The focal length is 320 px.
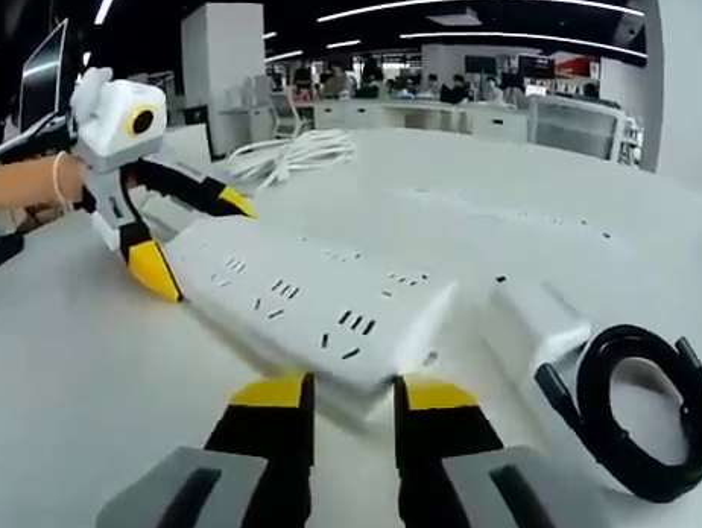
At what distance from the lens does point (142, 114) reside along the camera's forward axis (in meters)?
0.193

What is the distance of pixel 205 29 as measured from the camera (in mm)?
3251

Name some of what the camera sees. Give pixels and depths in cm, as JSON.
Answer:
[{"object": "white charger", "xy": [540, 326], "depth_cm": 11.8}]

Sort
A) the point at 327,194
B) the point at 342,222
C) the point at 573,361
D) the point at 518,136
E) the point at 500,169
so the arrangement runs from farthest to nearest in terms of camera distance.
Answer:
the point at 518,136
the point at 500,169
the point at 327,194
the point at 342,222
the point at 573,361

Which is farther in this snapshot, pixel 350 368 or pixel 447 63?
pixel 447 63

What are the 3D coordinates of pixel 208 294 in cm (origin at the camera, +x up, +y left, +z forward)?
(-1.9, 8.4, 17.8)

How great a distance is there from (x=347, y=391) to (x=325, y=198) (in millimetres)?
278

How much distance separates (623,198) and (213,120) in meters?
4.602

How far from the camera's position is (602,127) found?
0.923 m

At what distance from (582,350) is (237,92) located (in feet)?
15.813

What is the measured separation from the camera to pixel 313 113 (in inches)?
110.83

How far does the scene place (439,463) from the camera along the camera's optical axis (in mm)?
63

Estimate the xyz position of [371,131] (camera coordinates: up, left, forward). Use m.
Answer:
(0.374, -0.058, 0.859)

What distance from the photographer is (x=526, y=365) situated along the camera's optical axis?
12.0 centimetres

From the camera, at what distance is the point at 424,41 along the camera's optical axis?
432.6cm

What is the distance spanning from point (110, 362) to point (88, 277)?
0.457 ft

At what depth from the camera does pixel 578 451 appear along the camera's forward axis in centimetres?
9.5

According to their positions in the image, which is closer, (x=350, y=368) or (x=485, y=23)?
(x=350, y=368)
